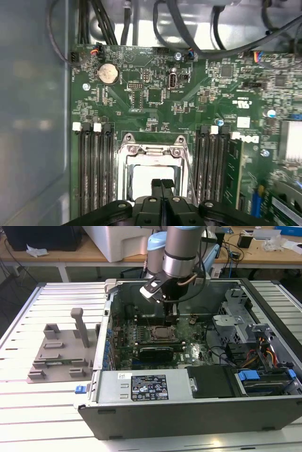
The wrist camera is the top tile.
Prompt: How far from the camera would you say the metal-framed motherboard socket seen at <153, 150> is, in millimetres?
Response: Somewhere near 198 mm.

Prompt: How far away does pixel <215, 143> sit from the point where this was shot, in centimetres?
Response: Maybe 20 cm.

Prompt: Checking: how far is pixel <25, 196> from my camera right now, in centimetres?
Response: Close to 13 cm.

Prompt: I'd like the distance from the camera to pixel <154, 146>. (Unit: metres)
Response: I'd say 0.20 m.

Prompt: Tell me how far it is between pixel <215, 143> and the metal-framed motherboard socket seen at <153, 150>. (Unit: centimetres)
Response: About 7 cm, straight-line.

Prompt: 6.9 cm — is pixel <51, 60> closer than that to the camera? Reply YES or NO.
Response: NO

